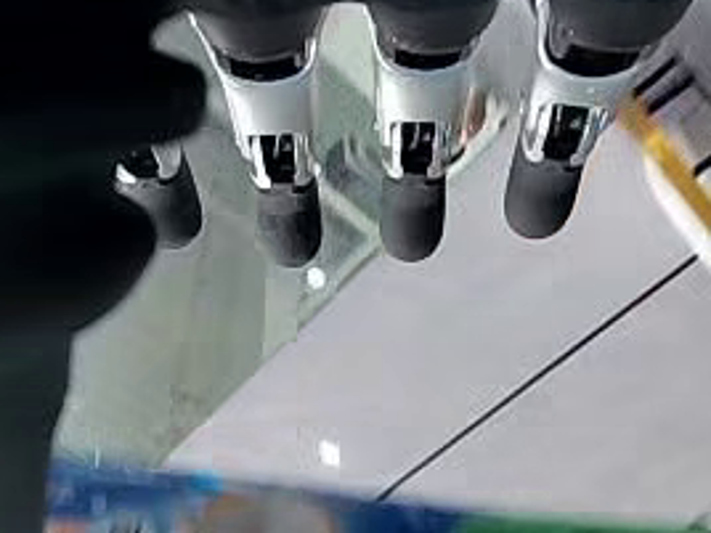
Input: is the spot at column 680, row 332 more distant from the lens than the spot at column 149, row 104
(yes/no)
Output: yes
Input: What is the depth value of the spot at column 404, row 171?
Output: It's about 0.179 meters away.
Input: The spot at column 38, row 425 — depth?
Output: Around 0.067 meters.
